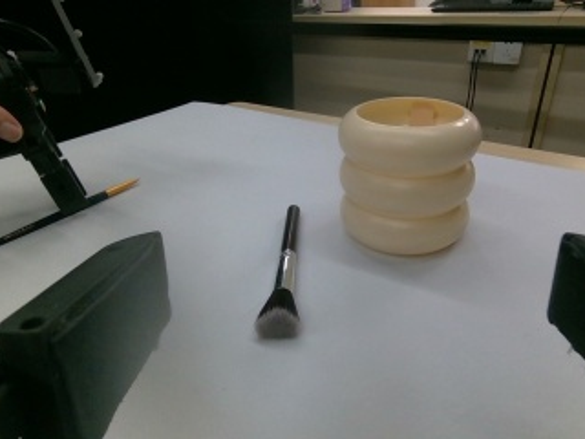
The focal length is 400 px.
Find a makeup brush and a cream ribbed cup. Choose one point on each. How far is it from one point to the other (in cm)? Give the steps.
Makeup brush: at (276, 324), depth: about 23.7 cm
Cream ribbed cup: at (410, 138), depth: about 25.4 cm
Offset in the image plane: about 14.2 cm
Depth offset = 25.4 - 23.7 = 1.7 cm
Distance = sqrt(offset in the image plane^2 + depth offset^2) = sqrt(14.2^2 + 1.7^2) = 14.3 cm
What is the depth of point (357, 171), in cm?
28.7
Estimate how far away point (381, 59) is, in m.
1.616
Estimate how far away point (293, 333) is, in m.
0.239
